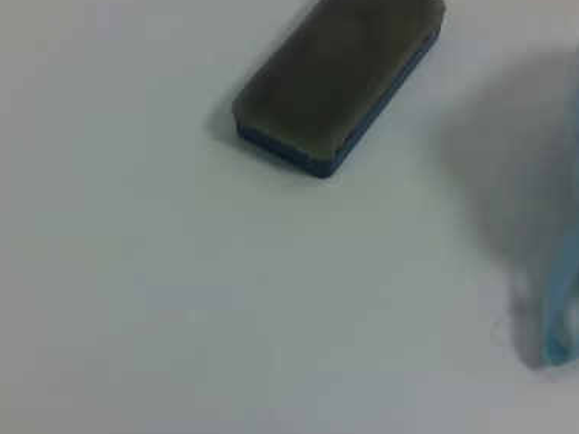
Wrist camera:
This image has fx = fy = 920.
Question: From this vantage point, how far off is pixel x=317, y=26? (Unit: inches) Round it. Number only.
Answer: 14

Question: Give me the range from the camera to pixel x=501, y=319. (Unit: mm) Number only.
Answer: 315

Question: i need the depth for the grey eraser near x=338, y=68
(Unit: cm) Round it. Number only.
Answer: 35

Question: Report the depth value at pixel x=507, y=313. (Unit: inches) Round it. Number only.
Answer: 12

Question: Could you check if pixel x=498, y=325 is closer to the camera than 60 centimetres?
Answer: yes

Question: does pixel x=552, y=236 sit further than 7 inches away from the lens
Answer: yes

